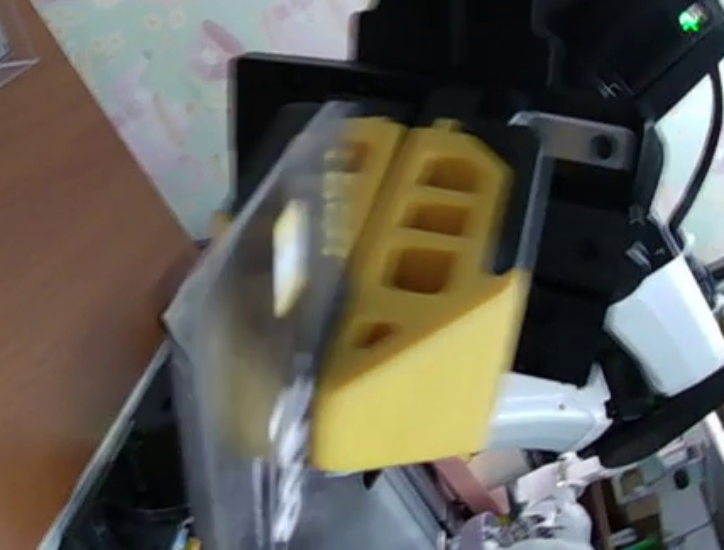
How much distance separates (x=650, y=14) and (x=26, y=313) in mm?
374

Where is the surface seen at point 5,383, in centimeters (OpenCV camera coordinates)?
(-19.8, 6.4, 36.2)

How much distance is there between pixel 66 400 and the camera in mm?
401

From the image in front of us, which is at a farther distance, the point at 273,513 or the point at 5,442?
the point at 5,442

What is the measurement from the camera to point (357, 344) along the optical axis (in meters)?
0.102

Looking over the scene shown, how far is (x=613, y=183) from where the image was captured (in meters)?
0.159

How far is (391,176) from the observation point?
0.125 m

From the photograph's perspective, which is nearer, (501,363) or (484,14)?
(501,363)

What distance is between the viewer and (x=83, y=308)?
0.449 metres

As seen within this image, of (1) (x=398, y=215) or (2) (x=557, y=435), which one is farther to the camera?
(2) (x=557, y=435)

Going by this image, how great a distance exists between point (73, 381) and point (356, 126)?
34.1 cm

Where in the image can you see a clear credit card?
(237,376)

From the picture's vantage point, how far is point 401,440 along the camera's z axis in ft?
0.346

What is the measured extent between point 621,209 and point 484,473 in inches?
29.19

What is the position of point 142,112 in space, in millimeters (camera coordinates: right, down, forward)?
(-213, -158, 663)

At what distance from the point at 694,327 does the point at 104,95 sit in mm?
569

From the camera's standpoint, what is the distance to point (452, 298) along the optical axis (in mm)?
103

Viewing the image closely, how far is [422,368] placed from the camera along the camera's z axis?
0.100m
